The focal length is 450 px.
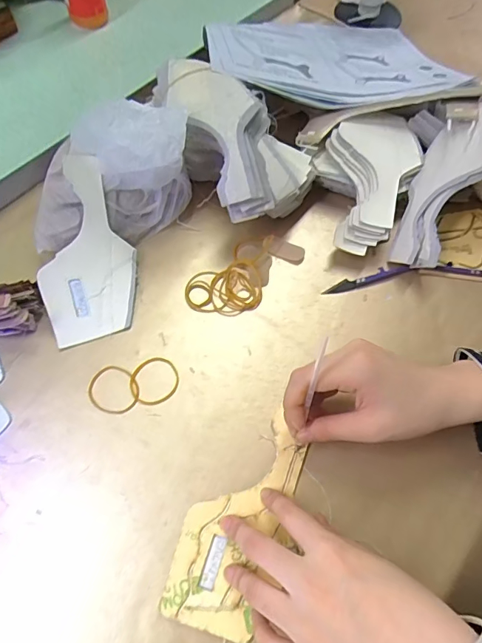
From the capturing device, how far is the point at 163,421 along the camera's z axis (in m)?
0.367

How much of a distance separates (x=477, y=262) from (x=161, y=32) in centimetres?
48.7

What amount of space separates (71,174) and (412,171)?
1.074 feet

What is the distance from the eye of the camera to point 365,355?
0.306 m

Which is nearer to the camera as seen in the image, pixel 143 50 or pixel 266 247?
pixel 266 247

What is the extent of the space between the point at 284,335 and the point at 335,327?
48 mm

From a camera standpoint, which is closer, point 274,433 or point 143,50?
point 274,433

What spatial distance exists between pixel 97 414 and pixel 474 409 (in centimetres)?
28.6

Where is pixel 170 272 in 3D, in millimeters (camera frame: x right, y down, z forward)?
(-69, -48, 440)

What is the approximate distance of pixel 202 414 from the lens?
14.56 inches

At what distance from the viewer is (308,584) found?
0.254 meters

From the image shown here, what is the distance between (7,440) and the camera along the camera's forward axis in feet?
1.158

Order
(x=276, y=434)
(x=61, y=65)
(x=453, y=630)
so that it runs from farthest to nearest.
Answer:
(x=61, y=65), (x=276, y=434), (x=453, y=630)

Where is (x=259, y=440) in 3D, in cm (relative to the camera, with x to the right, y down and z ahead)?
(1.5, 9.5, 36.0)

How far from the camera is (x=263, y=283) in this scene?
42.8 cm

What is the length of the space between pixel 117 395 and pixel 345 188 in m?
0.300

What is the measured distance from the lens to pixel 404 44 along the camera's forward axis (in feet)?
1.987

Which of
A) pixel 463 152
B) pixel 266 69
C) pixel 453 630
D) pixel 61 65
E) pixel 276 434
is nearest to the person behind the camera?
pixel 453 630

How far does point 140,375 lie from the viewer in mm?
384

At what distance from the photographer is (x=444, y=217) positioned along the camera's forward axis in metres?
0.468

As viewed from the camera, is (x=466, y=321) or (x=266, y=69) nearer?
(x=466, y=321)

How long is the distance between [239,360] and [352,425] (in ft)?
0.396

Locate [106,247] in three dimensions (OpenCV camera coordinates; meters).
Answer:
(-0.127, -0.069, 0.421)
